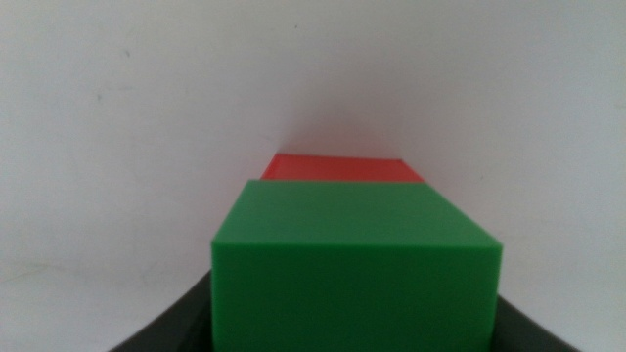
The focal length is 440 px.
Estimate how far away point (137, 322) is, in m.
0.179
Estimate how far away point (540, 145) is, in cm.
16.7
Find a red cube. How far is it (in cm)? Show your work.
Pixel: (342, 168)
Edge pixels: (267, 166), (413, 169)
Size in pixels = √((413 − 267)² + (169 − 166)²) = 146 px
Physical size ≈ 5.4 cm
Depth = focal length × physical size ÷ size in pixels = 440 × 5.4 ÷ 146 = 16.3 cm
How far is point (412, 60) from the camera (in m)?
0.161
